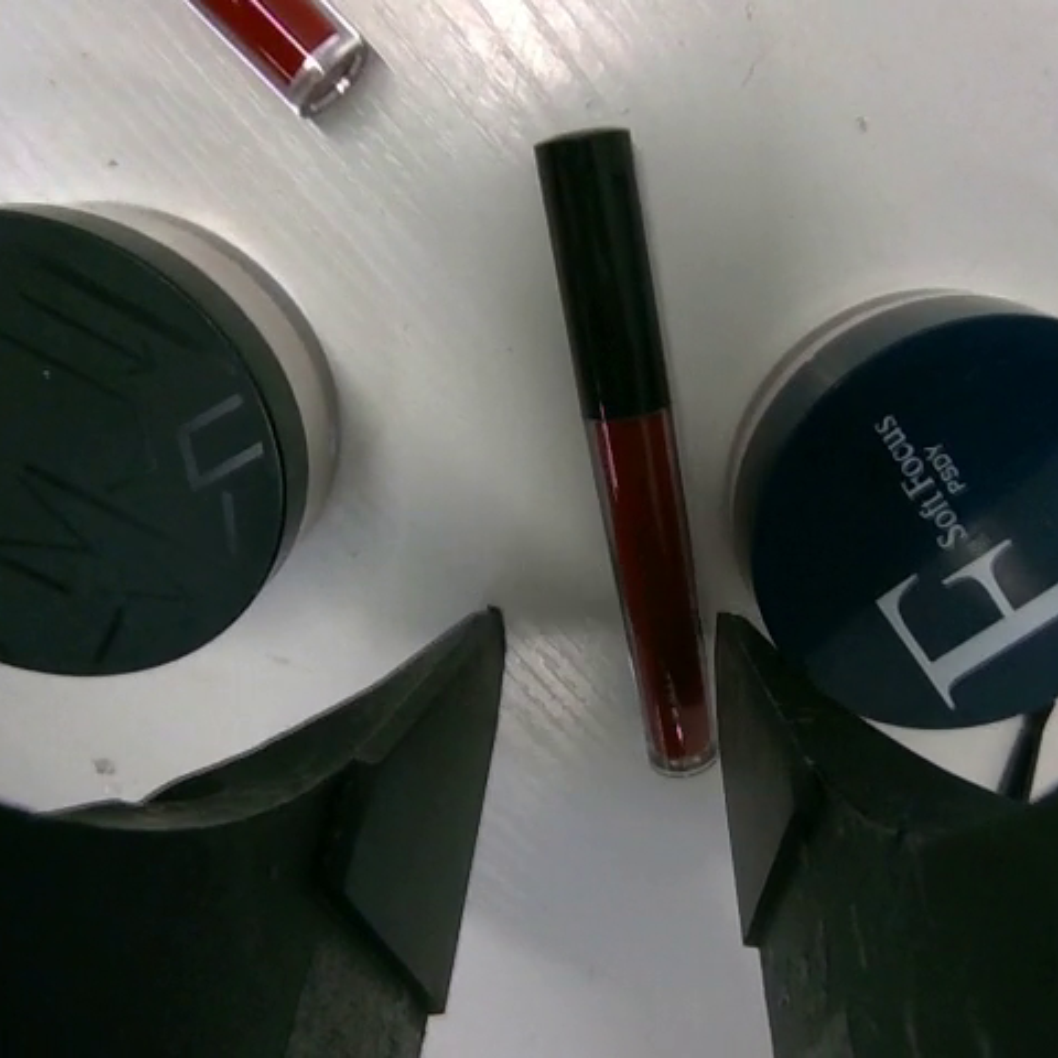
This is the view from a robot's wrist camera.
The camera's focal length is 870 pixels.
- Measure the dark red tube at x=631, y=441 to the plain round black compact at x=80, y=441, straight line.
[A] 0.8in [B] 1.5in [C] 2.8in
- C
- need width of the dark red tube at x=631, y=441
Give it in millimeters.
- 13mm
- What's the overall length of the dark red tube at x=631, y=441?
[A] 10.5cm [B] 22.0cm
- A
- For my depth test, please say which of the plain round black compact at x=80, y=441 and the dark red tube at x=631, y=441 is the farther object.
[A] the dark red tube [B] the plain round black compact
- A
